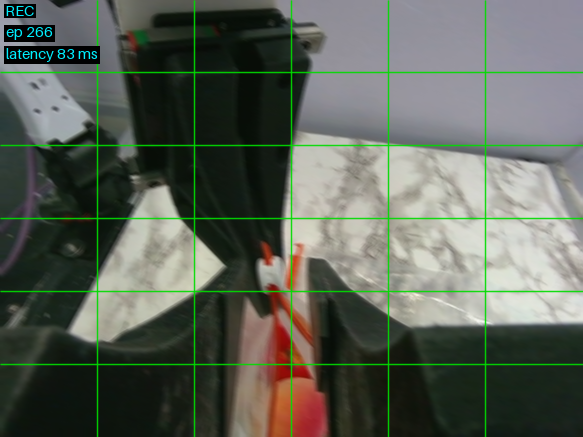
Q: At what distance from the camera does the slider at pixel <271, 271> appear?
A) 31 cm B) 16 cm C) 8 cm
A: B) 16 cm
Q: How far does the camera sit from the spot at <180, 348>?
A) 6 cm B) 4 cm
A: A) 6 cm
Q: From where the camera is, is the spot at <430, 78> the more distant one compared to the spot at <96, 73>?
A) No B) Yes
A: A) No
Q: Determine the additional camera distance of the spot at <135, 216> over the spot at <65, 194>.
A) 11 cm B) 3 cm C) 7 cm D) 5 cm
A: C) 7 cm
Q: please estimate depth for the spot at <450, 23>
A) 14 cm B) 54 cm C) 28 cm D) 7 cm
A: B) 54 cm
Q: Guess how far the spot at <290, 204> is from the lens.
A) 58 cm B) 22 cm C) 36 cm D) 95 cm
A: A) 58 cm
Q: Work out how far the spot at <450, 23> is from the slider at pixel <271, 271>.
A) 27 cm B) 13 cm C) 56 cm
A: C) 56 cm
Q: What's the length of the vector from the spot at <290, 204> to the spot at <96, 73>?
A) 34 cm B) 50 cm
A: B) 50 cm
